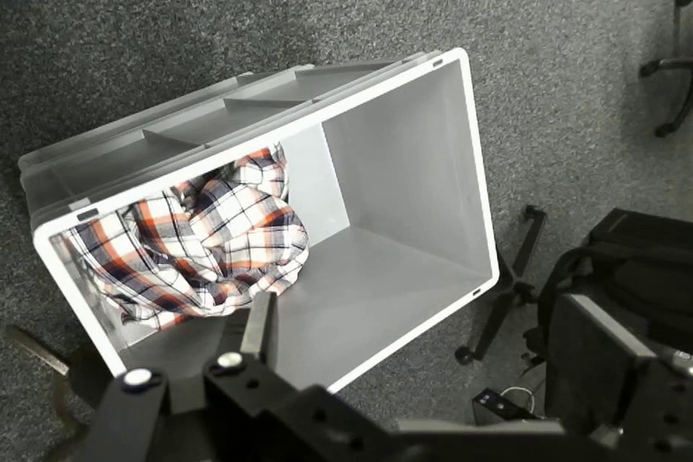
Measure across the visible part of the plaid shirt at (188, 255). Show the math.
True span ≈ 35.2 cm
Endpoints: (102, 291), (293, 212)
Apparent span = √((293 − 102)² + (291 − 212)²) = 207 px
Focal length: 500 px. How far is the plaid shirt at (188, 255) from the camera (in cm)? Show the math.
Depth = focal length × true span ÷ apparent span = 500 × 35.2 ÷ 207 = 85.0 cm
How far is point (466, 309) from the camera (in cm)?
200.8
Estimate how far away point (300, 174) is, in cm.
112.6
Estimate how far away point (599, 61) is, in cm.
205.6
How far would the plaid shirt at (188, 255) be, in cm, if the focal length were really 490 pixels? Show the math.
Depth = focal length × true span ÷ apparent span = 490 × 35.2 ÷ 207 = 83.3 cm
